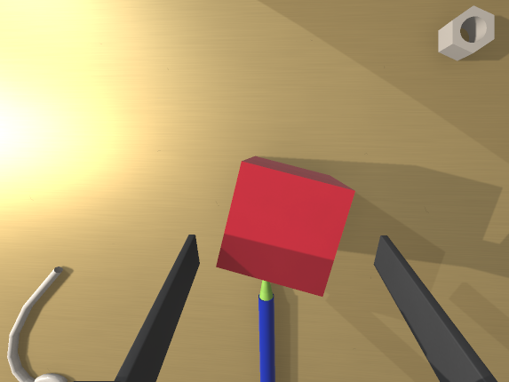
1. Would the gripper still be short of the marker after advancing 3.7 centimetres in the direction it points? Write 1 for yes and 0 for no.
0
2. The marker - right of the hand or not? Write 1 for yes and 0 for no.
0
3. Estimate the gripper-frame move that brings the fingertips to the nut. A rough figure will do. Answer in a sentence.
In gripper coordinates, the offset from the fingertips to the nut is 13 centimetres to the right, 12 centimetres up and 8 centimetres forward.
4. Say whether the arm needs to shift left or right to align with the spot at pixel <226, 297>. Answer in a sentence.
The side of the gripper that the spot at pixel <226, 297> is on is the left.
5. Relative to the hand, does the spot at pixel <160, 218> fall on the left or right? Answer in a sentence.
Relative to the gripper, the spot at pixel <160, 218> is on the left.
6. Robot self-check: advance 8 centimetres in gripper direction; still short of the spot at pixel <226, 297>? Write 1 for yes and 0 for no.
0
